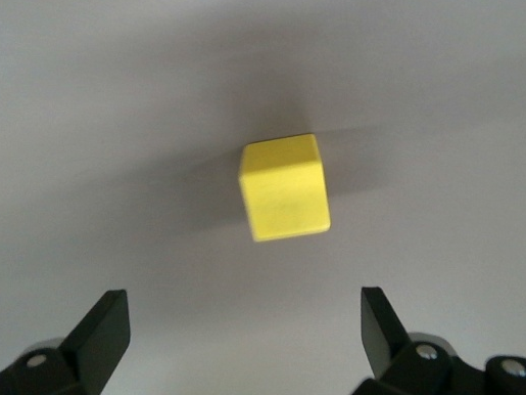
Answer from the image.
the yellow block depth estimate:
24 cm.
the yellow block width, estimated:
5 cm.
